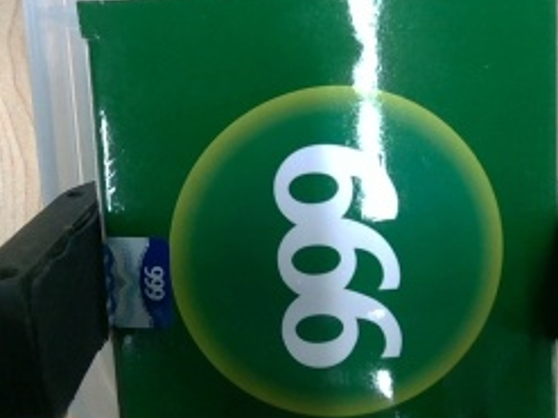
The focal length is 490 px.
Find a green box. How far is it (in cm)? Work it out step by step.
Pixel: (324, 120)
Edges: (105, 211), (556, 211)
Apparent size = 556 − 105 = 451 px
Actual size ≈ 7.0 cm
Distance = focal length × actual size ÷ apparent size = 490 × 7.0 ÷ 451 = 7.6 cm
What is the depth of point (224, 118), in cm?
7.3
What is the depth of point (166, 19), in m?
0.072
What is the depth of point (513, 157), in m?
0.073
